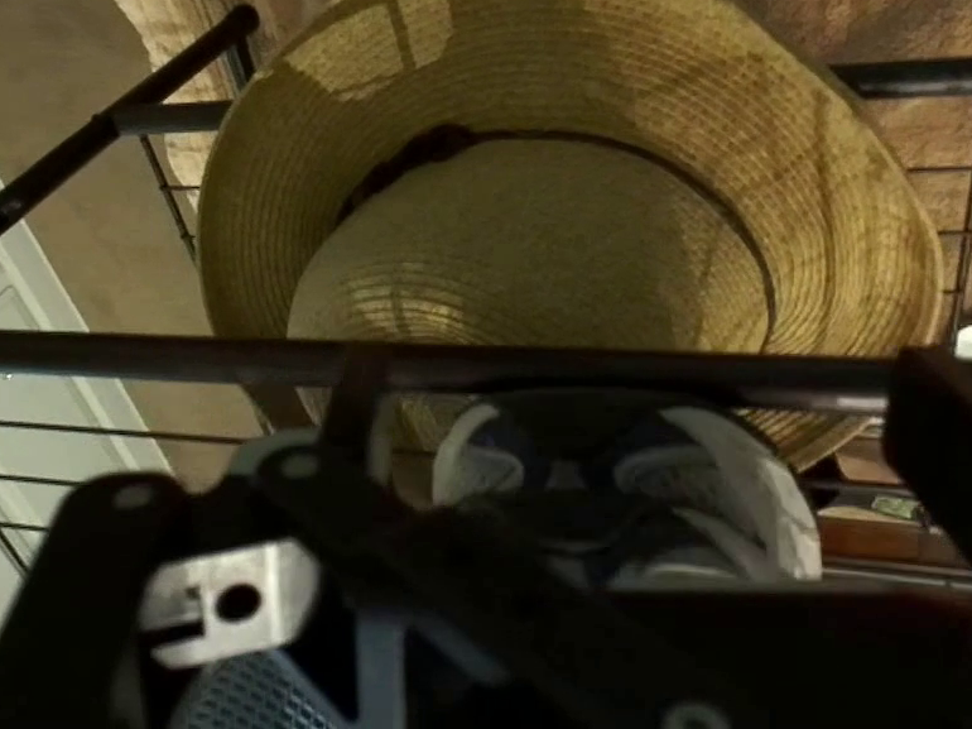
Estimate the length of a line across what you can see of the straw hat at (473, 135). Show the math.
True size ~ 26.0 cm
Edge pixels: (223, 128), (885, 148)
Size in the image = sqrt((885 - 223)**2 + (148 - 128)**2) = 662 px
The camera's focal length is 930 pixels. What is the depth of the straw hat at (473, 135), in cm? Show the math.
Distance from the camera = focal length * true size / size in the image = 930 * 26.0 / 662 = 36.5 cm
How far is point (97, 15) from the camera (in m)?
1.557
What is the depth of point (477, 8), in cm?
36.2
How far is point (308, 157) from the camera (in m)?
0.410
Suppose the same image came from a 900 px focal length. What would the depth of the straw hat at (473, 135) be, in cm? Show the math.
Distance from the camera = focal length * true size / size in the image = 900 * 26.0 / 662 = 35.3 cm
